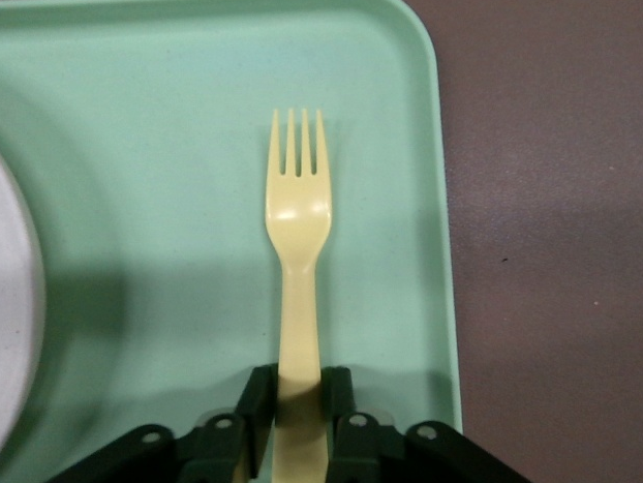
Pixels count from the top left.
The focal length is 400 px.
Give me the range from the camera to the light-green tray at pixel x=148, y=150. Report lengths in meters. 0.156m
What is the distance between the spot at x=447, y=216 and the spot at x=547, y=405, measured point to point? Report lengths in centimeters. 8.8cm
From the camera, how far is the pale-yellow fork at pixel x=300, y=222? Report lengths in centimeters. 14.6cm
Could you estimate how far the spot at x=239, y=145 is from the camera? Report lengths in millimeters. 156mm
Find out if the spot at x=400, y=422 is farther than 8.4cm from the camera yes
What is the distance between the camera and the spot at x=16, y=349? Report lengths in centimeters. 13.6cm
